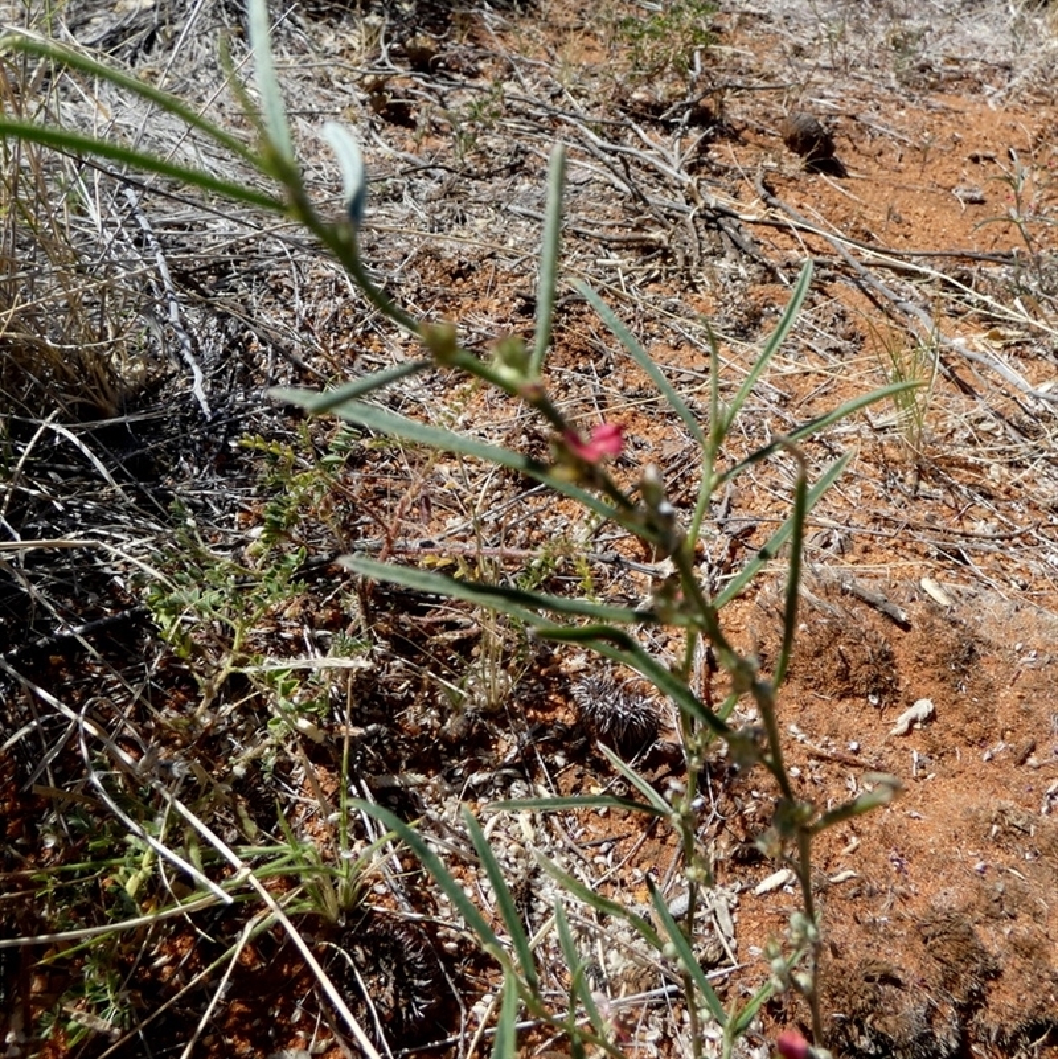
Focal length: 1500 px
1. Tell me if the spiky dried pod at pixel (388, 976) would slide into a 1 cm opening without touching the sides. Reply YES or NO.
NO
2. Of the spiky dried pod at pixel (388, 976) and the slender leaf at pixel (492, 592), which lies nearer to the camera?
the slender leaf
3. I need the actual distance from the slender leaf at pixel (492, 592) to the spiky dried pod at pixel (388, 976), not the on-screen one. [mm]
156 mm
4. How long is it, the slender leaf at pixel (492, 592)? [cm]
4.9 cm
